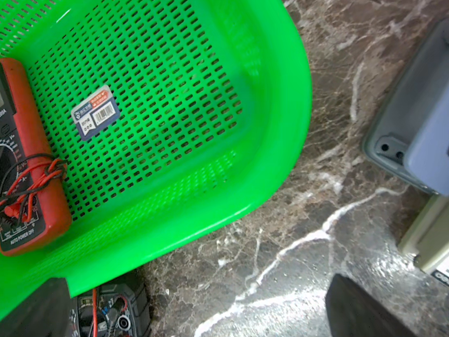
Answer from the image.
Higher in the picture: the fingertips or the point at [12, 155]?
the point at [12, 155]
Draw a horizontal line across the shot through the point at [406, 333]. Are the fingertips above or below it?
above
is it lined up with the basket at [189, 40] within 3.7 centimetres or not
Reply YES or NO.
NO
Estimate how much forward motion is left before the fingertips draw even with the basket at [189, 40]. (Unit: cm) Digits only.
19.4
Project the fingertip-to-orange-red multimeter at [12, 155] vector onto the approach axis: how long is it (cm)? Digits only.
17.6
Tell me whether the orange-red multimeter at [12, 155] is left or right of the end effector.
left
